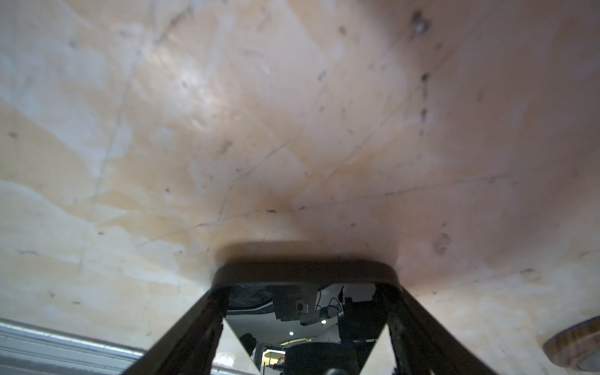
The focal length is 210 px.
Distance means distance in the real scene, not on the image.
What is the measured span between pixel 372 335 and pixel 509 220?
0.076 meters

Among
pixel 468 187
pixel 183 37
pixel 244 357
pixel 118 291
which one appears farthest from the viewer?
pixel 244 357

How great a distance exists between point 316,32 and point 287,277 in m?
0.072

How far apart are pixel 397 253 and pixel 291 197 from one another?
0.048 m

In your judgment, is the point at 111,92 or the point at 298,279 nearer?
the point at 111,92

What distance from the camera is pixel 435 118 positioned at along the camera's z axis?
0.165 ft

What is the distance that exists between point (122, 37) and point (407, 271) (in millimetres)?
110

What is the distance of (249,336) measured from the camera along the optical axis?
0.106 meters

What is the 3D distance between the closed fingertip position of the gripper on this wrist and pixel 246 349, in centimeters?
5.1

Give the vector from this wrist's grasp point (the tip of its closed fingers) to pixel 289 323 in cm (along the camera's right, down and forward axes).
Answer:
(-0.5, 1.1, 0.4)

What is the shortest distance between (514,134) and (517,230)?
0.041 metres

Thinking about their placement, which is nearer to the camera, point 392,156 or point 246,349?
point 392,156

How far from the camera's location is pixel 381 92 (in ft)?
0.153

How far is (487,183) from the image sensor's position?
0.202ft

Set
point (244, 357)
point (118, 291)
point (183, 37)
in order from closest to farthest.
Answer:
point (183, 37) → point (118, 291) → point (244, 357)

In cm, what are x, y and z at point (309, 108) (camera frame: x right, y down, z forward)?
(0.1, -1.6, 4.9)

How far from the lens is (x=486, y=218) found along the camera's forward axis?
70 mm

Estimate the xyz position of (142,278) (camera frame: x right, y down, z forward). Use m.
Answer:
(-0.070, 0.039, 0.090)

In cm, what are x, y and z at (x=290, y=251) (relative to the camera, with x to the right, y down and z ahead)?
(-0.5, 2.4, 7.9)

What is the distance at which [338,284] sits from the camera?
0.080m

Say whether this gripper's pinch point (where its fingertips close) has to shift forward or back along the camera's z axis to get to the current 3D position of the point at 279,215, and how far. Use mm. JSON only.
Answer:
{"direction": "back", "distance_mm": 26}

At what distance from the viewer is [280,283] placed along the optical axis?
7.8 cm

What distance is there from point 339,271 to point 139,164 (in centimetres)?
7.3

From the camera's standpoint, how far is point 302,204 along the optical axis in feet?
0.216

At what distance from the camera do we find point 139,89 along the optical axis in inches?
1.80

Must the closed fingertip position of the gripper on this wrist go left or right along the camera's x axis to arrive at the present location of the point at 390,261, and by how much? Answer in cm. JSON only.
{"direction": "right", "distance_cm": 3.6}

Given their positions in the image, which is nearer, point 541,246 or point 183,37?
point 183,37
